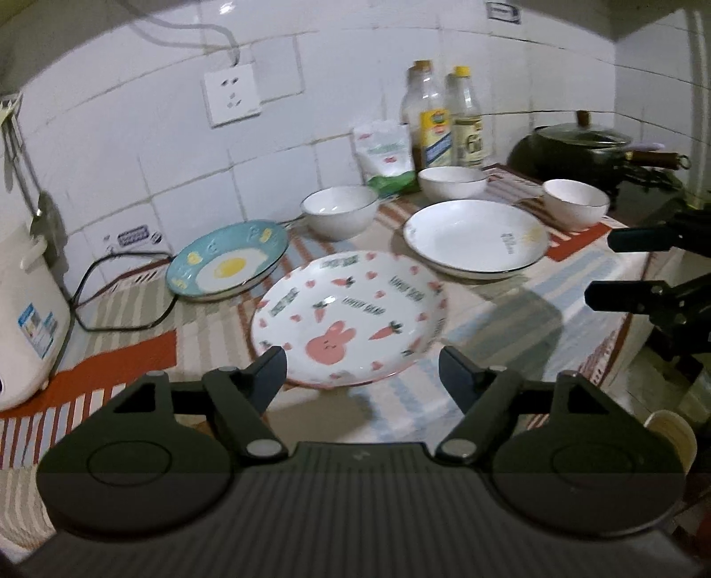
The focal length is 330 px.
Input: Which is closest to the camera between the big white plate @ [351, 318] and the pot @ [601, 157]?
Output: the big white plate
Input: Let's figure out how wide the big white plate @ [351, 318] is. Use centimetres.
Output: ~19.7 centimetres
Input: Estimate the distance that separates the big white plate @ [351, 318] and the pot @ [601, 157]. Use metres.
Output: ~0.614 metres
